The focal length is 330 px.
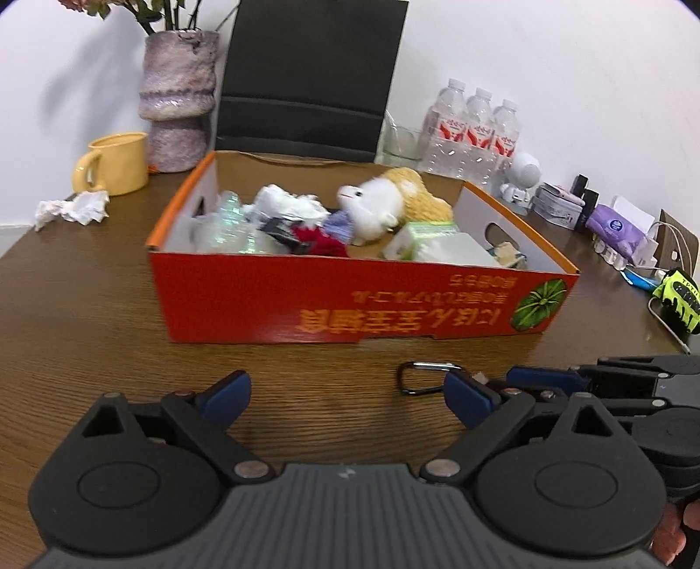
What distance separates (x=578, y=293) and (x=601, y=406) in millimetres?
398

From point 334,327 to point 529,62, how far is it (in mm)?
709

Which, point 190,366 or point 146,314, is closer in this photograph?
point 190,366

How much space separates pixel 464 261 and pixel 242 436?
218 millimetres

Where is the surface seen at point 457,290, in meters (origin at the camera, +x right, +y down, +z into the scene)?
(0.074, -0.002, 0.213)

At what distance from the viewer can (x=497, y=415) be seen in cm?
8.0

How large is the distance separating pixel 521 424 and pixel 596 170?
3.051 feet

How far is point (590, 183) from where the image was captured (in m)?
0.677

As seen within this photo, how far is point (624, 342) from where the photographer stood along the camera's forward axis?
0.996 ft

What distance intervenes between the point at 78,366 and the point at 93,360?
13 mm

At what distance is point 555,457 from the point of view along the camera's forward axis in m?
0.055

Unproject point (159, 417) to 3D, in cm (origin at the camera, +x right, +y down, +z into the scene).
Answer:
(-5.5, 3.6, 7.9)

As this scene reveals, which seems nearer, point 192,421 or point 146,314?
point 192,421

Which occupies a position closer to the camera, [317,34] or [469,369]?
[469,369]

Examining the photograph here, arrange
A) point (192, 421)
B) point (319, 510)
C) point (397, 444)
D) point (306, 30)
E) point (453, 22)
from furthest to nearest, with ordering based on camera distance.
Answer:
1. point (453, 22)
2. point (306, 30)
3. point (397, 444)
4. point (192, 421)
5. point (319, 510)

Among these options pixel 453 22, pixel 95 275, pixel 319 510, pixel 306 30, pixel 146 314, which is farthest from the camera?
pixel 453 22

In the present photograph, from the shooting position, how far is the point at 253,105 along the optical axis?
41.9 cm

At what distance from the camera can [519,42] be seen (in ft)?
1.516

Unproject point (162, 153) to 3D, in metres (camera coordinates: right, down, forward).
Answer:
(-0.304, -0.227, 0.436)

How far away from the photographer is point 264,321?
196mm

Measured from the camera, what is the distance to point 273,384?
18.9cm

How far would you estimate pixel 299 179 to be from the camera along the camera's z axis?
0.369m

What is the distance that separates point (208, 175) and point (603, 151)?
929 millimetres
